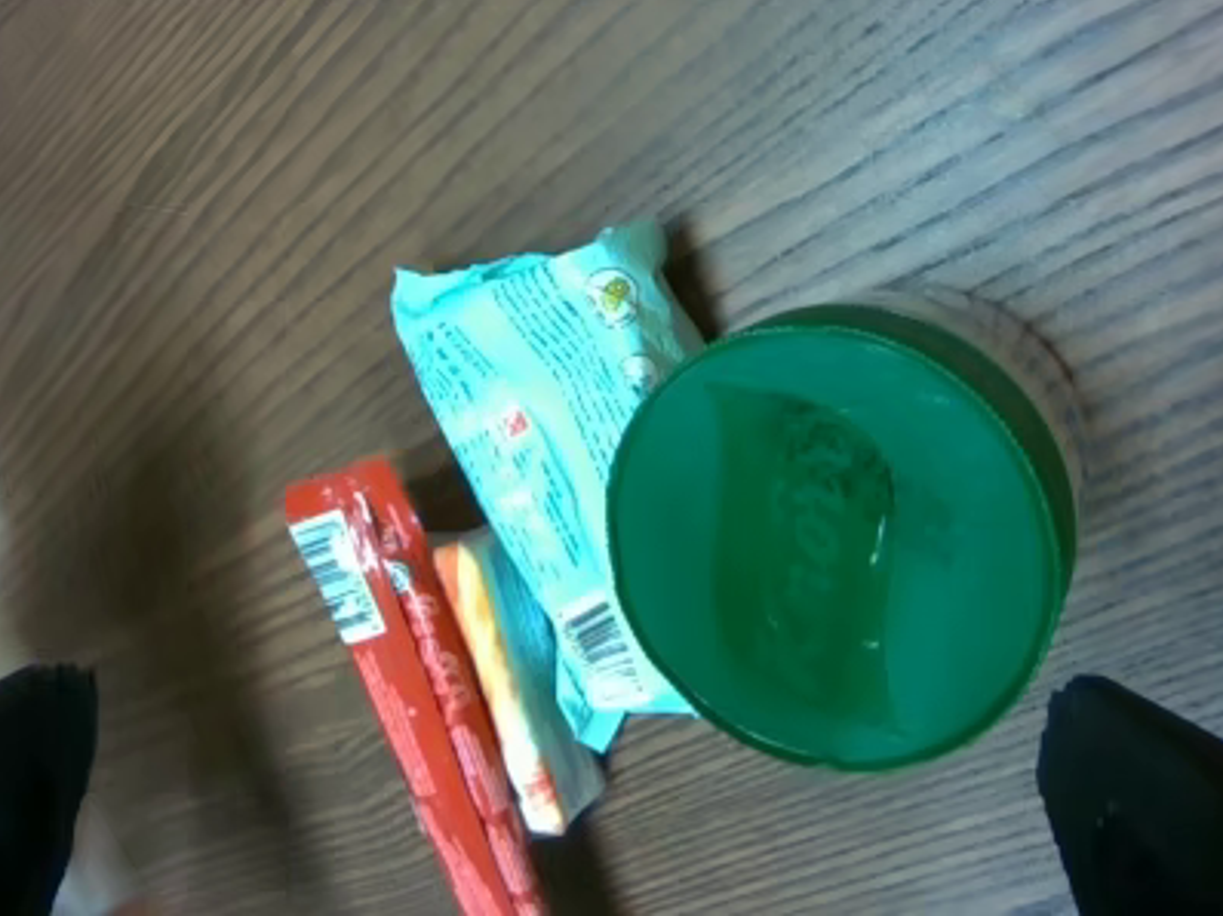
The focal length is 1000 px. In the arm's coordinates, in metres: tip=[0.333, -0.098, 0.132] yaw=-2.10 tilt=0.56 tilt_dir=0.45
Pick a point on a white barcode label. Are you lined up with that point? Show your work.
White barcode label: pixel (324, 536)
Where the gripper would land: (754, 555)
Offset right in the picture ≈ -0.125 m
Offset up in the picture ≈ -0.029 m
Picture right, in the arm's axes = (cos(yaw), sin(yaw)) = (cos(-2.10), sin(-2.10)) = (-0.505, -0.863)
Picture up, in the arm's axes = (-sin(yaw), cos(yaw)) = (0.863, -0.505)
Move = offset right * picture right + offset up * picture up = -0.125 * (-0.505, -0.863) + (-0.029) * (0.863, -0.505) = (0.038, 0.123) m
Target = tip + move = (0.333, -0.098) + (0.038, 0.123) = (0.371, 0.025) m
Length of the move = sqrt(0.038^2 + 0.123^2) = 0.129 m
Lined up (within 0.02 m)? 0.129 >= 0.02, so no
